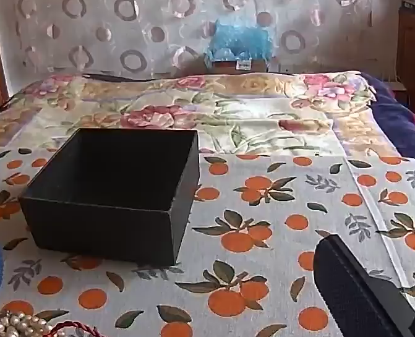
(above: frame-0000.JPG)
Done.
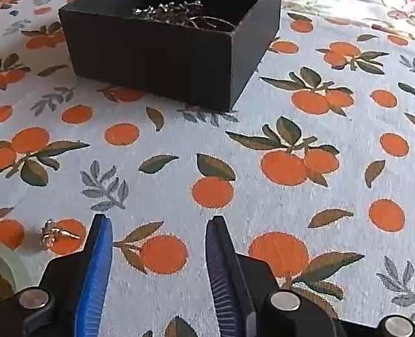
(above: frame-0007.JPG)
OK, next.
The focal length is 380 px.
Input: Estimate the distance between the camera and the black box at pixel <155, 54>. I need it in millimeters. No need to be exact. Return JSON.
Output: {"result_mm": 226}
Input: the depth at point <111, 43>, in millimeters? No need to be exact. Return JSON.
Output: {"result_mm": 234}
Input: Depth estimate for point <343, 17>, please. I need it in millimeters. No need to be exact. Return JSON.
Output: {"result_mm": 1007}
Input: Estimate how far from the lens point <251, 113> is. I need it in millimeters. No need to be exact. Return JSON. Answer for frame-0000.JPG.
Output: {"result_mm": 1237}
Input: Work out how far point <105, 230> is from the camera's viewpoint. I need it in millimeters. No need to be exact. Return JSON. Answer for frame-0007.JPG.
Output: {"result_mm": 109}
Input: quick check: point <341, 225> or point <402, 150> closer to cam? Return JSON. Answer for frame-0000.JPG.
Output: {"result": "point <341, 225>"}
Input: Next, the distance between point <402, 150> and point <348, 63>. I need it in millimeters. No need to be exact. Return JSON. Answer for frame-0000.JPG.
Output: {"result_mm": 1251}
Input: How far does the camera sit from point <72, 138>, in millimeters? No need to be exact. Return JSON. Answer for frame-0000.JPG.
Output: {"result_mm": 364}
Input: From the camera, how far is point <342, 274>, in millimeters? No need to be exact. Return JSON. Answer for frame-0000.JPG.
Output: {"result_mm": 93}
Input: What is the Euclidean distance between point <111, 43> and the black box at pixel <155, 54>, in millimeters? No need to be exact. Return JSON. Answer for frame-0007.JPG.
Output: {"result_mm": 34}
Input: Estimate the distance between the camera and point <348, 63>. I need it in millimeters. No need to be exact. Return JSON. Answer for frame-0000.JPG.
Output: {"result_mm": 2073}
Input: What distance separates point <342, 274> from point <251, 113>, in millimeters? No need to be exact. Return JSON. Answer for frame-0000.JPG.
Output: {"result_mm": 1169}
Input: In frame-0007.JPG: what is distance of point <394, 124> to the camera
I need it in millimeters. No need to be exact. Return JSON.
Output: {"result_mm": 232}
